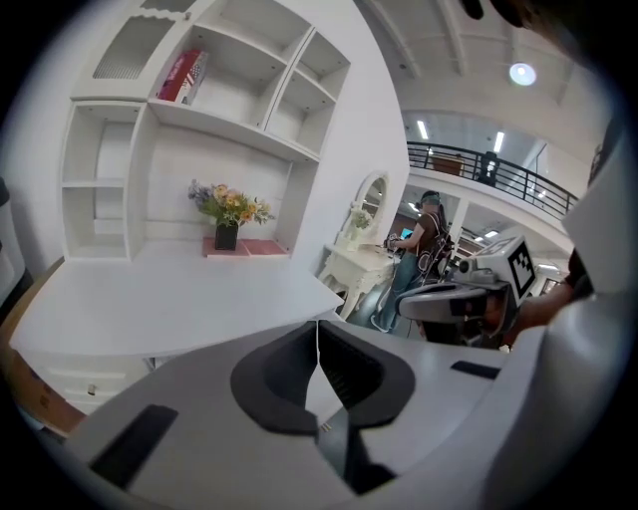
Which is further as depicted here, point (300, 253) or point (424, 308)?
point (300, 253)

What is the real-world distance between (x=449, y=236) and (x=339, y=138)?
1.278 meters

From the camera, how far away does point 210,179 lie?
1.858ft

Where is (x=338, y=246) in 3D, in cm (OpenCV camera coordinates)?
(18.5, -4.5, 133.9)

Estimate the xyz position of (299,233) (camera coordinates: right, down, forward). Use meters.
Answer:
(-0.093, -0.092, 0.755)

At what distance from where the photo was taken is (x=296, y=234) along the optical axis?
75.9cm

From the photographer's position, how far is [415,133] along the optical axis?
3634 mm

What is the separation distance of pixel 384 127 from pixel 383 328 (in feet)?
7.144

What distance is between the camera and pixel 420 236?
50.73 inches

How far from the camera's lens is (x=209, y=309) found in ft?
1.050

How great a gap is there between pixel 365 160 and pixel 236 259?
1282 millimetres

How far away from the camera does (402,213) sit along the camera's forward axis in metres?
4.276

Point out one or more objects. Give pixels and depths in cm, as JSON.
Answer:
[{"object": "flower vase", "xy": [228, 224], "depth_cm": 53.1}]

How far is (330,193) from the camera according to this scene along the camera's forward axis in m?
1.083

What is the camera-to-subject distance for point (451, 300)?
0.383 feet

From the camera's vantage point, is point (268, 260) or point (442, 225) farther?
point (442, 225)

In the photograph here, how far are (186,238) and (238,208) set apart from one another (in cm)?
38.2
